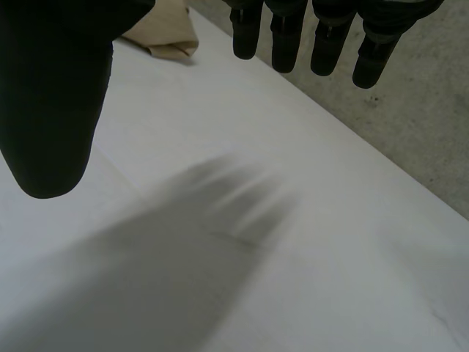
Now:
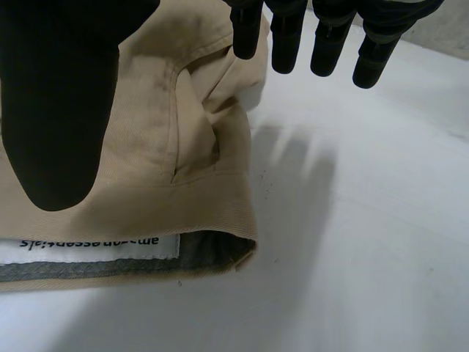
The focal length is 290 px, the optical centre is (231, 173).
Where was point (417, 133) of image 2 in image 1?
[399, 301]
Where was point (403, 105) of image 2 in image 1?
[395, 260]
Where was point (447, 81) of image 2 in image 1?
[449, 246]
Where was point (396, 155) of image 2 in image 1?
[367, 321]
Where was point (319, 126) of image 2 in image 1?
[299, 258]
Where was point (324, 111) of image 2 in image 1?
[312, 241]
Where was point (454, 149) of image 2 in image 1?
[433, 335]
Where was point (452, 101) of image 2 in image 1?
[448, 272]
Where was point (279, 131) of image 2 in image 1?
[256, 250]
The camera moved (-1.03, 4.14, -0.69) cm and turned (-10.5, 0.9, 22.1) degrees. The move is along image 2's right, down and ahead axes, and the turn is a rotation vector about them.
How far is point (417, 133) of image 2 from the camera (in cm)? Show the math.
In image 1: (399, 301)
Lens distortion: small
With the camera's turn undone = (399, 301) rotated by (10.5, -0.9, -22.1) degrees = (411, 176)
Disparity in y = 176 - 133 = 43 px
Pixels from centre = 176 - 173 = 3 px
Depth = (focal length * move down - pixels from centre * move ahead) / disparity = (290 * 4.14 - 3 * (-0.69)) / 43 = (1200.6 - (-2.07)) / 43 = 1202.67 / 43 = 28.0 cm
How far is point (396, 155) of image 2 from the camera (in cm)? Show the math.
In image 1: (367, 321)
Lens distortion: small
With the camera's turn undone = (367, 321) rotated by (10.5, -0.9, -22.1) degrees = (387, 204)
Disparity in y = 204 - 155 = 49 px
Pixels from centre = 204 - 173 = 31 px
Depth = (focal length * move down - pixels from centre * move ahead) / disparity = (290 * 4.14 - 31 * (-0.69)) / 49 = (1200.6 - (-21.39)) / 49 = 1221.99 / 49 = 24.9 cm
